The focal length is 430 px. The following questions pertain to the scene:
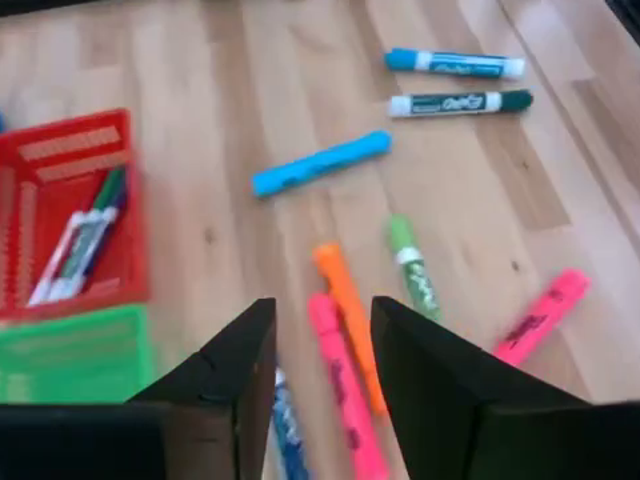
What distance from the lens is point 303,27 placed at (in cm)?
44.1

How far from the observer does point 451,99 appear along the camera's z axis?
380 millimetres

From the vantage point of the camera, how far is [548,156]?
1.214ft

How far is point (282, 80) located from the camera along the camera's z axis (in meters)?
0.41

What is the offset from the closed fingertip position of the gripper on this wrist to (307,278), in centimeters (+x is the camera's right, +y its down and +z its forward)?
(-1.2, 0.8, 21.2)

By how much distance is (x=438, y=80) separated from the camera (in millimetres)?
408

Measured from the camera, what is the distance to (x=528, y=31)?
437 millimetres

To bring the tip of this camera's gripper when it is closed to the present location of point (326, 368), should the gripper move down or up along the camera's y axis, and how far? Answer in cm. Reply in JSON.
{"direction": "down", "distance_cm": 6.7}

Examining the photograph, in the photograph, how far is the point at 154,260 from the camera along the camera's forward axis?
12.90 inches

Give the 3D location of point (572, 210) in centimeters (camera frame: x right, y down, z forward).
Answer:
(19.5, -2.3, 34.8)

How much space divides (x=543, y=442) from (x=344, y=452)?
0.814 ft

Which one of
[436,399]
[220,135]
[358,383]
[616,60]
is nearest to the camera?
[436,399]

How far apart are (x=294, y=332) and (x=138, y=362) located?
0.363 feet

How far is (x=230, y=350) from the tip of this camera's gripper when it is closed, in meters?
0.04

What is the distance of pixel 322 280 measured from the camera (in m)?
0.32

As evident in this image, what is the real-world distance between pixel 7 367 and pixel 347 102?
13.26 inches

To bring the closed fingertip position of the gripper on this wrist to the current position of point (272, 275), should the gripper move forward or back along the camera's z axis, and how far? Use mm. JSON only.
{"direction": "forward", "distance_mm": 213}

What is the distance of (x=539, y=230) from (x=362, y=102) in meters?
0.18

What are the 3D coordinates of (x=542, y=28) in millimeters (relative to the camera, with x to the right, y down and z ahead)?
(216, -207, 438)

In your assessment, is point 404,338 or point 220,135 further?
point 220,135

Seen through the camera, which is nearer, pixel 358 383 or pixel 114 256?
pixel 358 383

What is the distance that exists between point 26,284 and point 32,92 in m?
0.22

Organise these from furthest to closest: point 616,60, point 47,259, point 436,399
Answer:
point 616,60
point 47,259
point 436,399

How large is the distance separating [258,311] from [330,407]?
0.691ft

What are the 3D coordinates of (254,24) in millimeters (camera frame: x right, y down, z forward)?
(-69, -223, 444)

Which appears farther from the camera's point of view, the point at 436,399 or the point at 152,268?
the point at 152,268

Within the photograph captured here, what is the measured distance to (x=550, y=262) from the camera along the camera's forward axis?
32.9 cm
